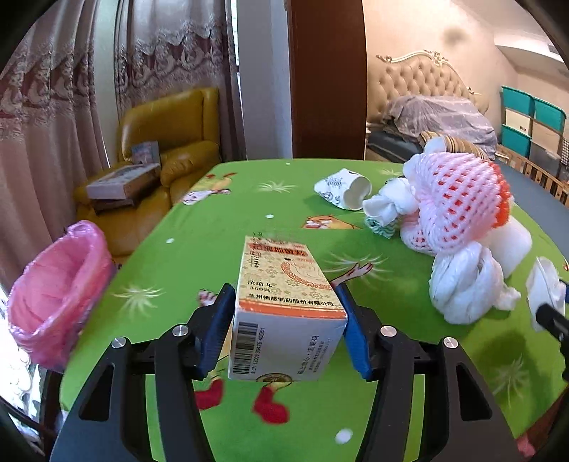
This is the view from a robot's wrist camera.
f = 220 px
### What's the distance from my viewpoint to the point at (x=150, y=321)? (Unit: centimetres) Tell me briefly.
17.0cm, roughly.

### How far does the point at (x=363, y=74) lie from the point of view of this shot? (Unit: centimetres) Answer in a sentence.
It's about 59.4cm away.

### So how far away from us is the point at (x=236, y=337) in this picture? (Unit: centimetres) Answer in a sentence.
I'd say 8.3cm.

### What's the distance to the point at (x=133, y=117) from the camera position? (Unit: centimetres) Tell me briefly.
114.9cm or so.

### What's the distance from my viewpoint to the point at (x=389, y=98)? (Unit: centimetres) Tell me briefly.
154.7cm, roughly.

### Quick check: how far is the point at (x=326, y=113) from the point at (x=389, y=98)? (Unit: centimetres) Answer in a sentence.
They're about 142.4cm apart.

